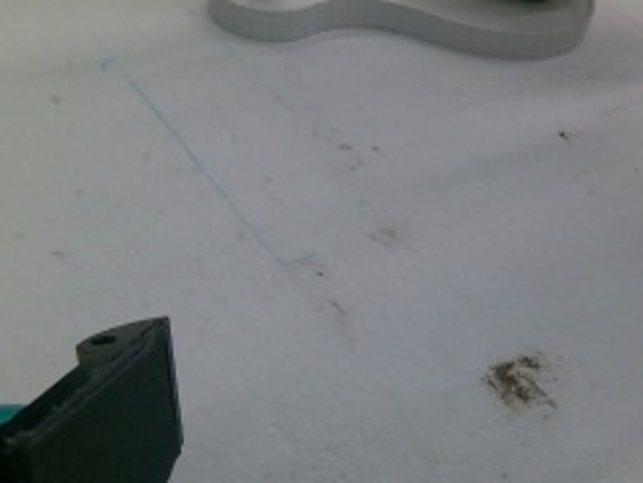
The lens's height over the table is 0.147 m.
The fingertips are 0.057 m off the table.
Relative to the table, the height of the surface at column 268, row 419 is 0.000 m.
